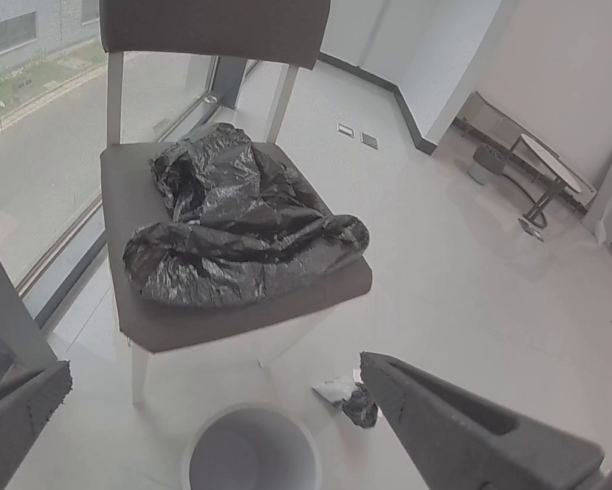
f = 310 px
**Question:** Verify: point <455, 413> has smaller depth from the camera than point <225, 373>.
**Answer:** Yes

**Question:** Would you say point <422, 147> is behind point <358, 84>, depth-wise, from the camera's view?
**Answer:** No

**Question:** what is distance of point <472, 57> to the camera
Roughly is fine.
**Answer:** 1.8 m

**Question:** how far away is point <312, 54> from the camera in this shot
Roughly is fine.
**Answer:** 0.5 m

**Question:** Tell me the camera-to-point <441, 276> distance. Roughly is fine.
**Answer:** 1.4 m

